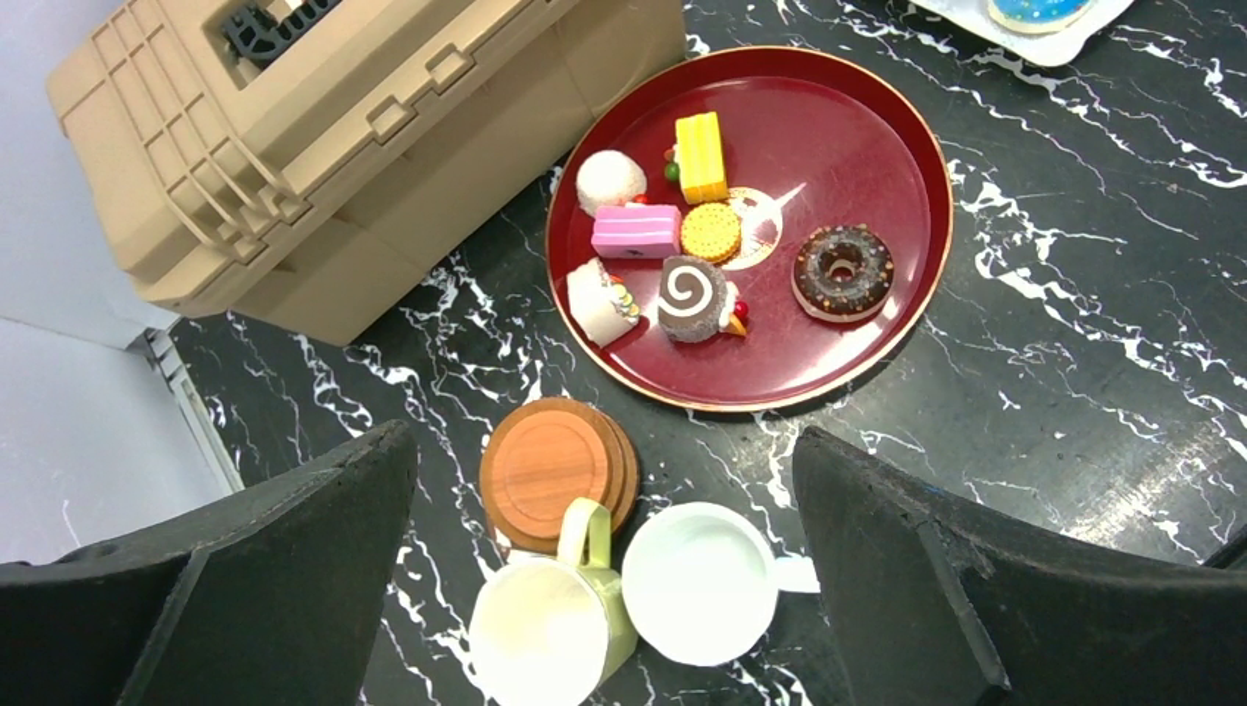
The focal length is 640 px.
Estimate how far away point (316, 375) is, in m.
0.581
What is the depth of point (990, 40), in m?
0.464
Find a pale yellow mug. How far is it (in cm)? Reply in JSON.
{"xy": [552, 633], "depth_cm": 35.4}
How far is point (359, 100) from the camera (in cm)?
39.2
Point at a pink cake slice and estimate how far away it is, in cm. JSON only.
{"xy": [634, 228], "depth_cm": 49.1}
